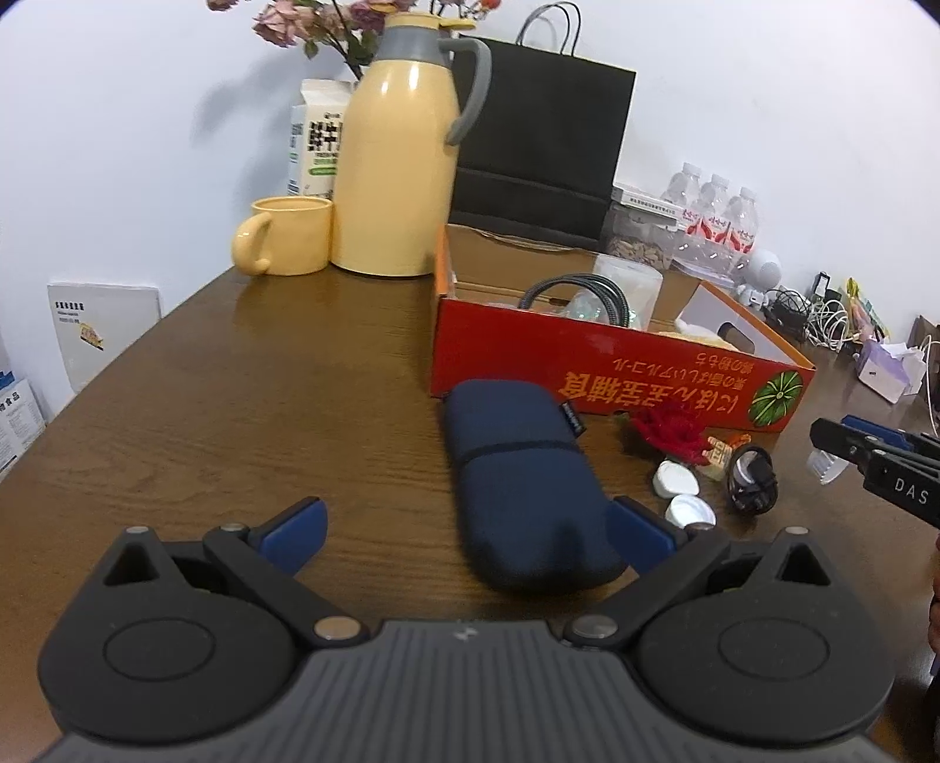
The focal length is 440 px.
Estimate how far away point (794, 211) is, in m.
0.636
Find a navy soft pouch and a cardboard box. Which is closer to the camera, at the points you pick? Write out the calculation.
Navy soft pouch: pixel (533, 502), depth ≈ 18.8 cm
Cardboard box: pixel (602, 367), depth ≈ 27.8 cm
Compare the depths: 18.8 < 27.8
Closer: navy soft pouch
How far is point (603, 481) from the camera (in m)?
0.245
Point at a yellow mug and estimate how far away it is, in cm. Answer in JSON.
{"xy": [285, 239], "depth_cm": 42.0}
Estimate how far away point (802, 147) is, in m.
0.565
